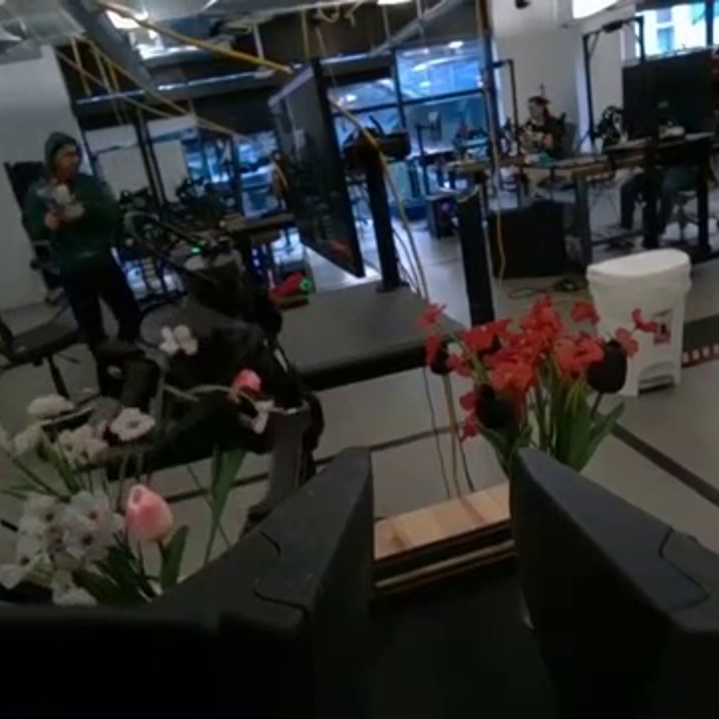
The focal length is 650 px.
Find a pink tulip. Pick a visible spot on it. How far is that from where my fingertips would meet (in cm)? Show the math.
Where the fingertips would meet: at (448, 474), depth ≈ 10.9 cm
Pink tulip: at (146, 510), depth ≈ 47.4 cm
Forward = object depth - fingertip depth = 47.4 - 10.9 = 36.5 cm
Right of the fingertips ≈ -18.4 cm
Down from the fingertips ≈ 8.8 cm
Distance = √(forward² + right² + down²) = √(36.5² + (-18.4)² + 8.8²) = 41.8 cm
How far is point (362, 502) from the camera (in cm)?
8.9
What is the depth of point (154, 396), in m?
0.61
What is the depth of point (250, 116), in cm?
532.5
